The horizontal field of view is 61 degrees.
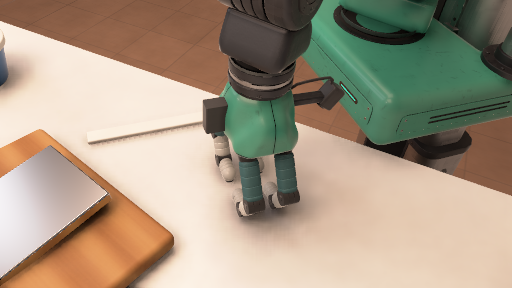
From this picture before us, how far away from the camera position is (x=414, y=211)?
484 mm

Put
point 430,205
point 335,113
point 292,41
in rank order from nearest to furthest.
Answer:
point 292,41, point 430,205, point 335,113

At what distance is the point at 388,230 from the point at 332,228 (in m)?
0.06

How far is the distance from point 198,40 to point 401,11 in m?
1.97

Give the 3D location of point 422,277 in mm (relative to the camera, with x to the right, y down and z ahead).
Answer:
(163, 131, 423)

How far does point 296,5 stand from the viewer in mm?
306

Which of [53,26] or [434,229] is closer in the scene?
[434,229]

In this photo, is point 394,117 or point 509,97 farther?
point 509,97

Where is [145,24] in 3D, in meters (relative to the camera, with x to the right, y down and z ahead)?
(-0.656, -0.709, 2.558)

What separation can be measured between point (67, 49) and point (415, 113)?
1.709 ft

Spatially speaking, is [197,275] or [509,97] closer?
[197,275]

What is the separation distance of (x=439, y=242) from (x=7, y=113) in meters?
0.54

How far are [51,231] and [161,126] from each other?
0.20m

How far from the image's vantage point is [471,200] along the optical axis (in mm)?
504

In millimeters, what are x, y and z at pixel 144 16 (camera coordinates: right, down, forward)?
(-680, -778, 2630)

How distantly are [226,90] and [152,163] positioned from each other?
16.1 centimetres

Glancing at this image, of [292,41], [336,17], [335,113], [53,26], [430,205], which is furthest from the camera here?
[53,26]

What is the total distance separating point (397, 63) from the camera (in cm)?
56.4

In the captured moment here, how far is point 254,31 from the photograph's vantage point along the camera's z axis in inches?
13.54

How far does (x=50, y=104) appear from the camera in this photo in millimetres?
570

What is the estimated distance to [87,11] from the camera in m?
2.62

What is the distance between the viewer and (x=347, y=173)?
52.0 centimetres

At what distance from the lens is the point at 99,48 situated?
91.54 inches
